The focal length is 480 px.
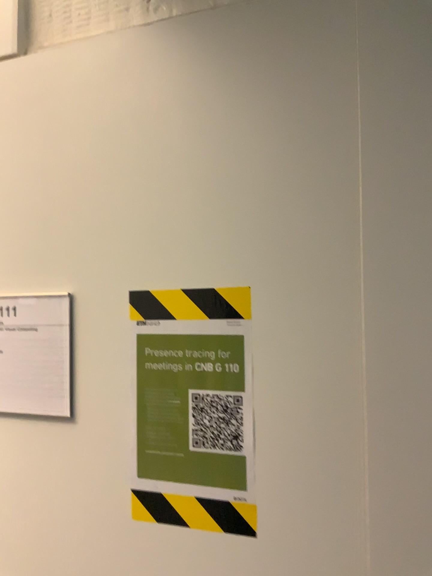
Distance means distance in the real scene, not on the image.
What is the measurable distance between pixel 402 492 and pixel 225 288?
1.22ft

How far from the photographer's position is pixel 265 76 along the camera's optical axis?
0.73 m

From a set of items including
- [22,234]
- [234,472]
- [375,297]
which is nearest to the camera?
[375,297]

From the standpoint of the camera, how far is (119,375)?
80 cm

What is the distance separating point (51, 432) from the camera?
0.85 meters

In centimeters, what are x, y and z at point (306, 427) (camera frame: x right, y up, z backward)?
(13, -21, -69)

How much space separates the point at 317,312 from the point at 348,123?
0.27m

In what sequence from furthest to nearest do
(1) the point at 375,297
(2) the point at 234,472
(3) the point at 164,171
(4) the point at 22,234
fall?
(4) the point at 22,234 > (3) the point at 164,171 > (2) the point at 234,472 > (1) the point at 375,297

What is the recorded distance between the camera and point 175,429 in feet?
2.51

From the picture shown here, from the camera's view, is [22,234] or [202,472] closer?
[202,472]

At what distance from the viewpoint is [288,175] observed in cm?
71

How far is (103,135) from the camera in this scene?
2.70 feet

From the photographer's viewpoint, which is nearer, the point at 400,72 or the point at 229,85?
the point at 400,72

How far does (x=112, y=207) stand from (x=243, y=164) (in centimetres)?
24

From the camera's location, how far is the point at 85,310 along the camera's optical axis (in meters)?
0.83

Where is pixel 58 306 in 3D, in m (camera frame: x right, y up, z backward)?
(-0.27, -0.04, -0.84)

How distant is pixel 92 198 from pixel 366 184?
451mm

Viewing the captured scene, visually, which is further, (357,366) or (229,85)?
(229,85)

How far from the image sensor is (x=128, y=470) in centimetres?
79

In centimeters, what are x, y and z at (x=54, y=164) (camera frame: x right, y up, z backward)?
(-29, 21, -86)

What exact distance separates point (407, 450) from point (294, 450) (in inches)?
6.0

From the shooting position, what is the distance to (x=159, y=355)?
77 centimetres

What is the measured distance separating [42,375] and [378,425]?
561 millimetres
